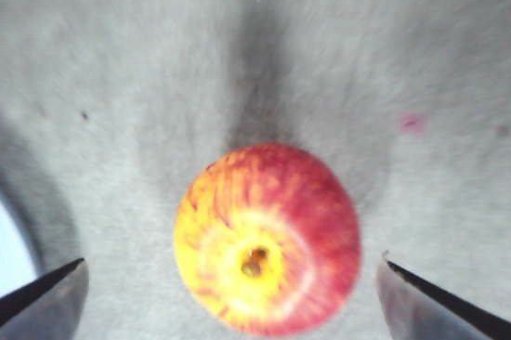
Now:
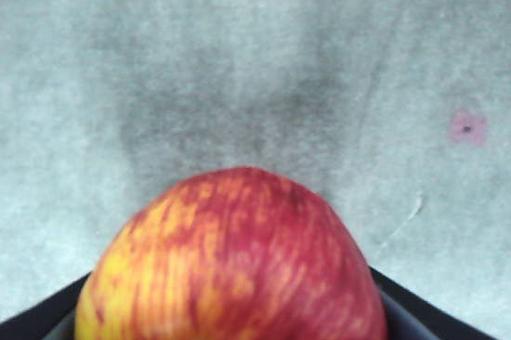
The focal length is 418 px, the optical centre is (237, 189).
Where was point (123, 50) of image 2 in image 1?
[190, 79]
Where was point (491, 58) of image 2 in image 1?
[421, 77]
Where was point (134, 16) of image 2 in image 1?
[198, 58]
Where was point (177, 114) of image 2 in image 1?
[223, 118]
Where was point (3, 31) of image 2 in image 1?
[119, 69]
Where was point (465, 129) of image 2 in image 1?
[409, 123]
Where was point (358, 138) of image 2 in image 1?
[339, 131]
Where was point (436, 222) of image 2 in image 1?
[396, 188]
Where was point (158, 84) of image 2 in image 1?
[211, 99]
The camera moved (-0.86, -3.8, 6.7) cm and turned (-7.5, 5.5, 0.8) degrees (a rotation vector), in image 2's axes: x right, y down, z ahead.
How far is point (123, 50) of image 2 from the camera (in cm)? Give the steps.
Same point in image 1: (190, 79)
Lens distortion: small
Without the rotation = (190, 79) rotated by (7.5, -5.5, -0.8) degrees = (144, 17)
Parallax in y = 17 - 50 = -33 px
Pixels from centre = 17 - 189 = -172 px
Depth = (focal length * move down - pixels from centre * move ahead) / parallax = (418 * (-3.8) - (-172) * 6.7) / (-33) = (-1588.4 - (-1152.4)) / (-33) = -436 / (-33) = 13.2 cm
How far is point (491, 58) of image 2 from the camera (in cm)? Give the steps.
Same point in image 1: (421, 77)
Lens distortion: small
Without the rotation = (421, 77) rotated by (7.5, -5.5, -0.8) degrees = (380, 19)
Parallax in x = 380 - 491 = -111 px
Pixels from centre = 380 - 237 = 143 px
Depth = (focal length * move right - pixels from centre * move ahead) / parallax = (418 * (-0.86) - 143 * 6.7) / (-111) = (-359.48 - 958.1) / (-111) = -1317.58 / (-111) = 11.9 cm
